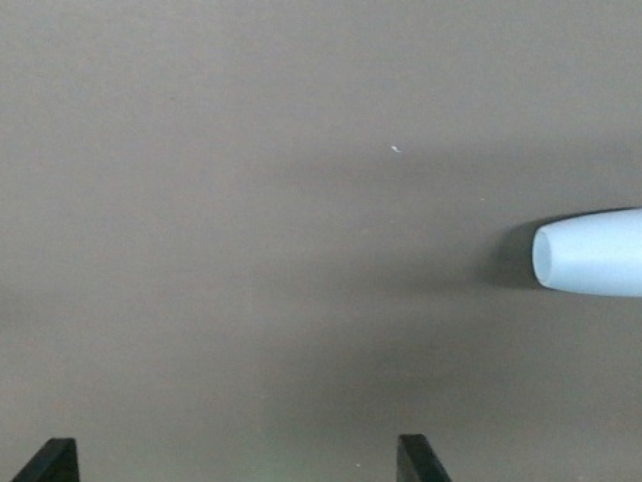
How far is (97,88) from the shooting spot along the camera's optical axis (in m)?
0.44

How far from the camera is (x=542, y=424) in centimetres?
59.4

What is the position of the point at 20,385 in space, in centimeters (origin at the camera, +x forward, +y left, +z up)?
(54.0, 31.5, -15.1)

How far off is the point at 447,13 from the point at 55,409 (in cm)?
53.5

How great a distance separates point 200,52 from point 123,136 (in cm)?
9.7

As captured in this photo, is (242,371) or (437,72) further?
(242,371)

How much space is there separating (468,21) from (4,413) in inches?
23.18

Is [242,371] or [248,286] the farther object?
[242,371]

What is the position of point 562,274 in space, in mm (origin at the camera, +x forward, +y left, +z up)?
(468, -199, -28)

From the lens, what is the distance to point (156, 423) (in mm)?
566

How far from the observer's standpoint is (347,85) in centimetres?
45.7

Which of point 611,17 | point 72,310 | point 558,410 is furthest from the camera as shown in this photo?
point 558,410

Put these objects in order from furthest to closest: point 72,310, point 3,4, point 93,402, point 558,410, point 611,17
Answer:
point 558,410 > point 93,402 > point 72,310 > point 611,17 > point 3,4

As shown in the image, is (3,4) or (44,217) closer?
(3,4)

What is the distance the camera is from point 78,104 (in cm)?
44.6

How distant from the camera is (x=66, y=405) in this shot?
55.2cm

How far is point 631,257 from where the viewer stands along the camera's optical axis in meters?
0.45

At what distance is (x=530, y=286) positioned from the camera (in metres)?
0.54

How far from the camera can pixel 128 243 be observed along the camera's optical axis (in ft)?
1.62

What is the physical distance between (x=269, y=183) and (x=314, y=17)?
0.456 feet

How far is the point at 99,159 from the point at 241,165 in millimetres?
124

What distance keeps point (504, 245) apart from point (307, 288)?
18.6cm

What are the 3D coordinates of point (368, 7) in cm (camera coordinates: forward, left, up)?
(43.7, -3.6, 18.1)
